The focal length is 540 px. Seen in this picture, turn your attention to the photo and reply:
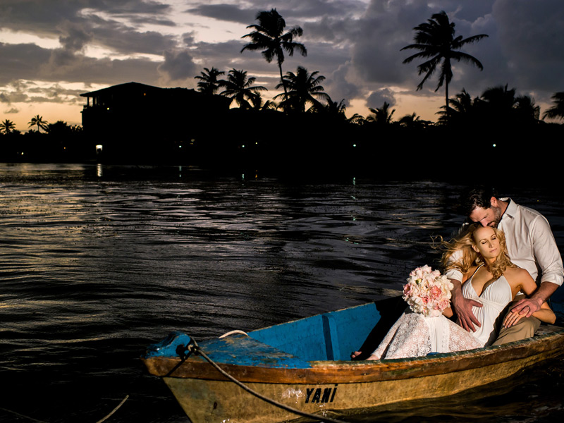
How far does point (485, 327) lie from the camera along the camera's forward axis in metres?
4.89

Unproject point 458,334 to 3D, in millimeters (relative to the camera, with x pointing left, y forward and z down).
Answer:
(-1531, 4641, 1067)

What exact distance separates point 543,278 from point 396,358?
1751 mm

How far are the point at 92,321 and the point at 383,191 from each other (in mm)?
22163

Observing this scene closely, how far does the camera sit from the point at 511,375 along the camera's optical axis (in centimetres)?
490

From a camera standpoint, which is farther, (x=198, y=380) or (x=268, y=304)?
(x=268, y=304)

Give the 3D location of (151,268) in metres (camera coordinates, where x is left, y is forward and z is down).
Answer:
(2.23, 9.26, 0.97)

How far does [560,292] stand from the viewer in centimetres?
686

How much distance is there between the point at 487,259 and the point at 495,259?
66 millimetres

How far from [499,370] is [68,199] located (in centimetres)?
1931

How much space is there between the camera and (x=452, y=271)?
5125mm

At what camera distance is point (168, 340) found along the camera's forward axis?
3631 mm

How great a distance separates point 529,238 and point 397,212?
13.0 metres

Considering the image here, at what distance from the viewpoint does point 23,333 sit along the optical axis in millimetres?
6119

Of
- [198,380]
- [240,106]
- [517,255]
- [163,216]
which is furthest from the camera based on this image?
[240,106]

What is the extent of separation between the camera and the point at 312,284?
8510mm

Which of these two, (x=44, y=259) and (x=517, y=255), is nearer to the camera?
(x=517, y=255)

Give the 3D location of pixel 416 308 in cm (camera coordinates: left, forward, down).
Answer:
(-113, 449, 81)

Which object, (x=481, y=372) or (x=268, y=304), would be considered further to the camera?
(x=268, y=304)

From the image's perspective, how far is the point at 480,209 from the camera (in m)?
4.82

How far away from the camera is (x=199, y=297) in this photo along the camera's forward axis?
7.60 metres

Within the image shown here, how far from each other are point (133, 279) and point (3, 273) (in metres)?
2.13

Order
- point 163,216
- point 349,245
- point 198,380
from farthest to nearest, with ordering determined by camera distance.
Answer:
point 163,216 > point 349,245 > point 198,380
